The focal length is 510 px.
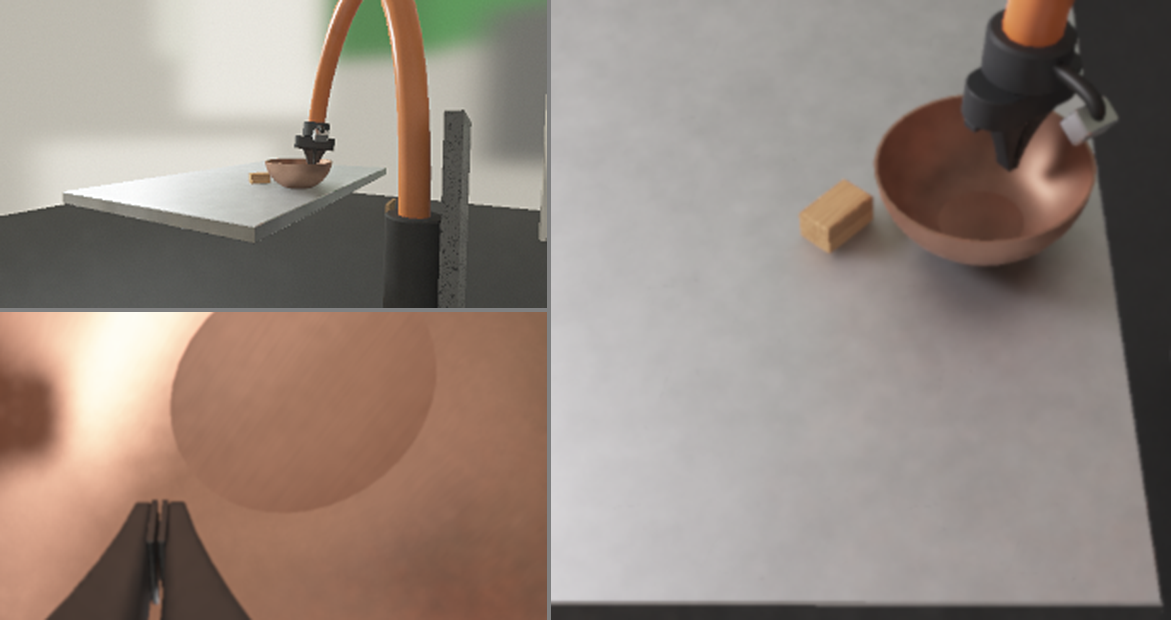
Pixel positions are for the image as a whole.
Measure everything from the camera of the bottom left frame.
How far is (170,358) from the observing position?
5.03 inches

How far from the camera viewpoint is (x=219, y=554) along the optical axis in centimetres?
16.1

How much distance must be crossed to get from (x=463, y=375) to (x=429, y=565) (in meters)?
0.060

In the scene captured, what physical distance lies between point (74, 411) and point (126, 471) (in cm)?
2.6

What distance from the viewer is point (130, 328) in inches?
4.64

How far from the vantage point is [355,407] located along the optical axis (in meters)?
0.149

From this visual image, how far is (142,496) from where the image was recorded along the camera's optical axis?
14.4cm

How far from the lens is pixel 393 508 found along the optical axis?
170 millimetres

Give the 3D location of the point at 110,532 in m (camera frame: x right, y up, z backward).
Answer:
(-0.046, -0.019, -0.138)

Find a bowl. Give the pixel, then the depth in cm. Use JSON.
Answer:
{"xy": [311, 405], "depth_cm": 14.6}

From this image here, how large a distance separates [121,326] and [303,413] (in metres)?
0.057

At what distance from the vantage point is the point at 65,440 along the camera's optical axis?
0.120 meters

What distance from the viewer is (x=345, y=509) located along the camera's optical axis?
16.8 centimetres

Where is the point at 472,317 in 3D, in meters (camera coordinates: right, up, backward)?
(0.051, 0.038, -0.139)
